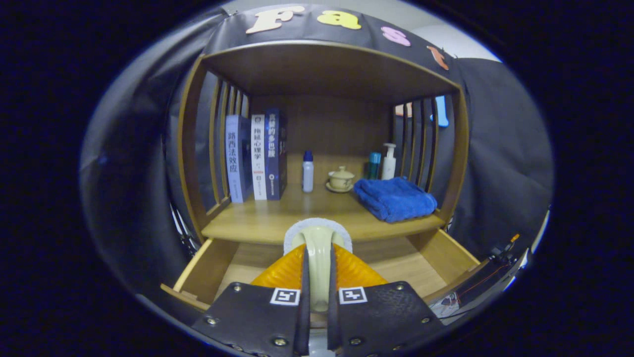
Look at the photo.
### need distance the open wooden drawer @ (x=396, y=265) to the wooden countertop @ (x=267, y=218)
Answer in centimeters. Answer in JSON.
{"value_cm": 32}

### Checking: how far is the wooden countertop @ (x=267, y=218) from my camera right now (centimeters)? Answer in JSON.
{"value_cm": 32}

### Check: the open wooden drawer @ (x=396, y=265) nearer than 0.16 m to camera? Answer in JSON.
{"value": false}

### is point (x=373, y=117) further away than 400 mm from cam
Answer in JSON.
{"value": true}

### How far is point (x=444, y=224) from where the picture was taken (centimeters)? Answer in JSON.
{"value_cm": 30}

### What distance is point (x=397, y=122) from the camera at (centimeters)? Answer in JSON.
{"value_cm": 54}

